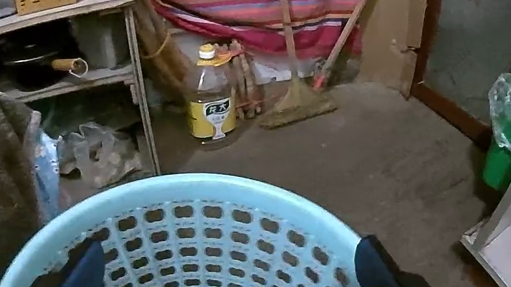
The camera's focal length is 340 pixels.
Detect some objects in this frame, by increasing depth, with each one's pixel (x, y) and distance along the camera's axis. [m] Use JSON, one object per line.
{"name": "black cooking pot", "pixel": [29, 66], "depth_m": 0.706}
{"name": "yellow-capped oil bottle", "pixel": [210, 97], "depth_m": 1.052}
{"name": "brown cardboard box", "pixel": [408, 57], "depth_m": 1.337}

